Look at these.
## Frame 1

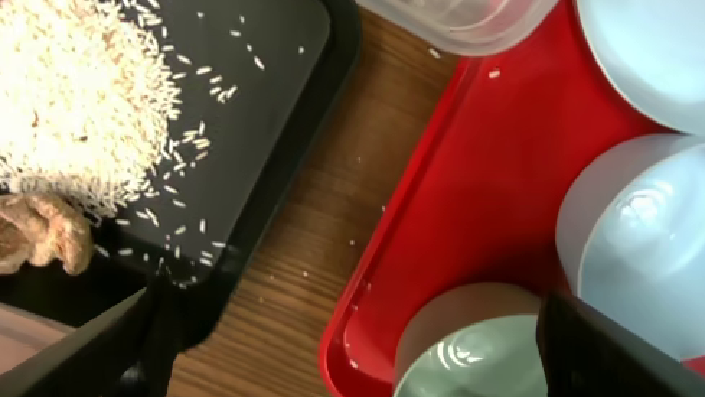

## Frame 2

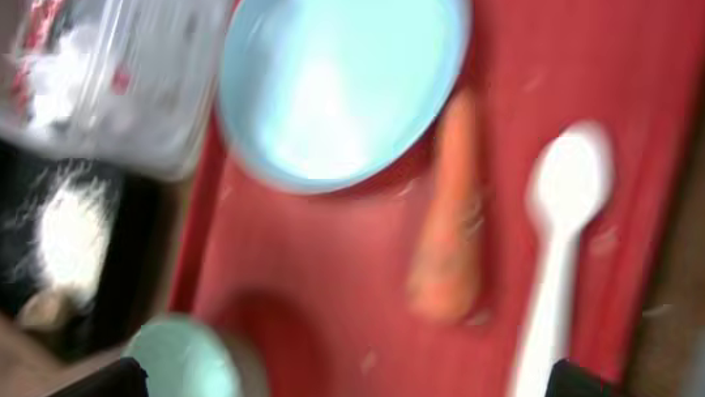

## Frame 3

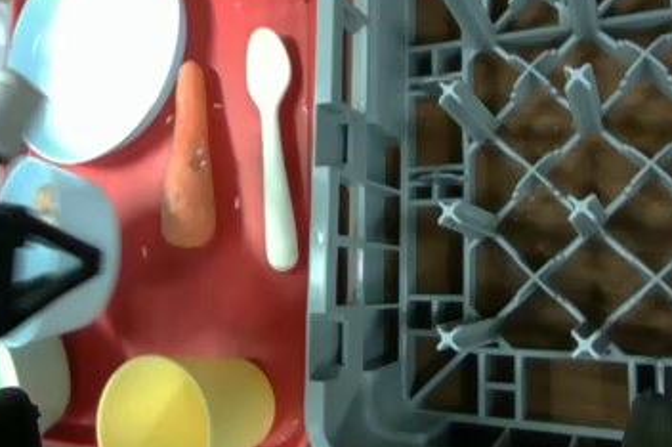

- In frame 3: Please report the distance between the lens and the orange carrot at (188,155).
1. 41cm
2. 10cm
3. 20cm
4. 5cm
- 1
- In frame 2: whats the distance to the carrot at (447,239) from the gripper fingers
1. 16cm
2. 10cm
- 1
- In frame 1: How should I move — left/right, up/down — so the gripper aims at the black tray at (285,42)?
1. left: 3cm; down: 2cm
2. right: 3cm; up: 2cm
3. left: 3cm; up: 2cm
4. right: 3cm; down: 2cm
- 3
